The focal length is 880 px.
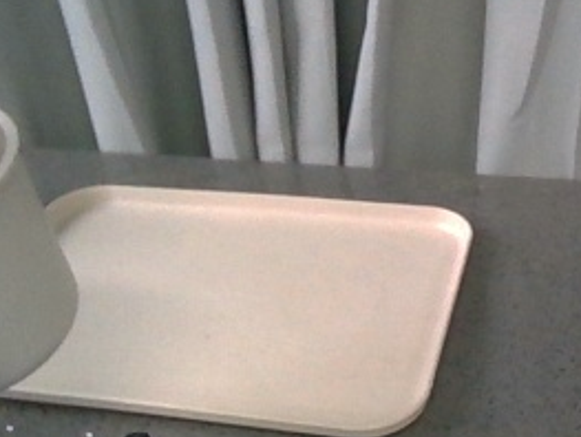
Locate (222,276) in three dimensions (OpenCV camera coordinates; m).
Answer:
(-0.042, 0.038, 0.583)

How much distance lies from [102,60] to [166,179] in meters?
0.10

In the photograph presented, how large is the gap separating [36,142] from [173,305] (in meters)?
0.33

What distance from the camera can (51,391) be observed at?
1.619 ft

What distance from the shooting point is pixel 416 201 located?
0.65 metres

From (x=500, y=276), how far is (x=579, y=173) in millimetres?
146

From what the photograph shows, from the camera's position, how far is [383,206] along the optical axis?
2.047ft

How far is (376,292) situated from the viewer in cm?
54.9

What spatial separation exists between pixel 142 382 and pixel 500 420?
0.643ft

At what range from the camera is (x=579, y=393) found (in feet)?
1.47

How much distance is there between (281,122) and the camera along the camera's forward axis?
0.71 m

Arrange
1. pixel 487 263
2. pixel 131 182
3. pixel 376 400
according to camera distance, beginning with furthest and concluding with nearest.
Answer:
pixel 131 182
pixel 487 263
pixel 376 400

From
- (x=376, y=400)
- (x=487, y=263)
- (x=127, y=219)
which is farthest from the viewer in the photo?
(x=127, y=219)

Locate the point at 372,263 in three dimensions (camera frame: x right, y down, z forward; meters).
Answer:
(0.054, 0.030, 0.580)

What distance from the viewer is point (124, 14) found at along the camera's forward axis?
2.376 ft

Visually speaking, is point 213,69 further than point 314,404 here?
Yes

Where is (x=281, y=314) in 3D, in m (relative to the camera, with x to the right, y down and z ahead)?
(-0.004, 0.059, 0.541)

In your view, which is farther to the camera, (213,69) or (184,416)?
(213,69)

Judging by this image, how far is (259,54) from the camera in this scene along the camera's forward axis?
0.68 m

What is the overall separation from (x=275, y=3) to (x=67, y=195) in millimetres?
217

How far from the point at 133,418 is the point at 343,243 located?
7.65 inches

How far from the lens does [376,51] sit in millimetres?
647

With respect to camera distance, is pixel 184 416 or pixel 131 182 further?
pixel 131 182
